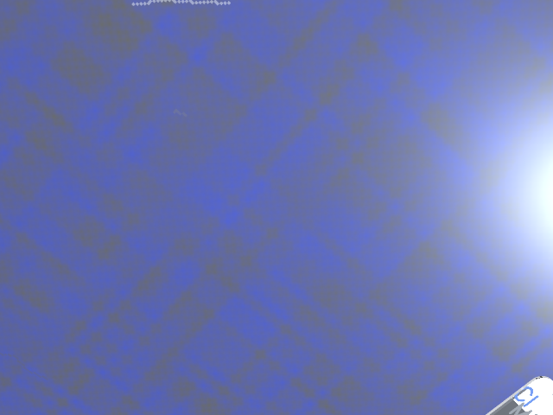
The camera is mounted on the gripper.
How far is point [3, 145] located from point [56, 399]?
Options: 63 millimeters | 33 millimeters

63 millimeters

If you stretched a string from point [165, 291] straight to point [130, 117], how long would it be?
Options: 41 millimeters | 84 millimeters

41 millimeters

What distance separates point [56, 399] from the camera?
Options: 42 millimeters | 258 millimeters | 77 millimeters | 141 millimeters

141 millimeters

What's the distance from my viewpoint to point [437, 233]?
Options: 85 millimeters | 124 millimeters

124 millimeters

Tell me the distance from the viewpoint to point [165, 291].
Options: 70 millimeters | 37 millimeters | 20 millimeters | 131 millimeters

131 millimeters

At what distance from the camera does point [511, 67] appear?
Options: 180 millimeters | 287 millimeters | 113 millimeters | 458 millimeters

113 millimeters

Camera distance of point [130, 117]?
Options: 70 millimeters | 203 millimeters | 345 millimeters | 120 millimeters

120 millimeters

